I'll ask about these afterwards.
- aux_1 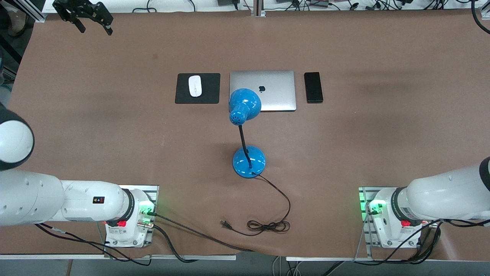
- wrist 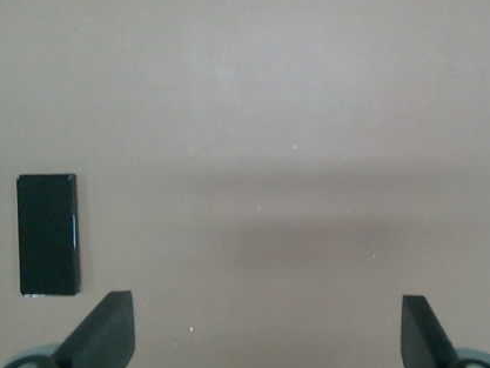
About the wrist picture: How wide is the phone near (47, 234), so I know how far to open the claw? roughly 7.7 centimetres
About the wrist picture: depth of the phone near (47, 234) roughly 57.9 centimetres
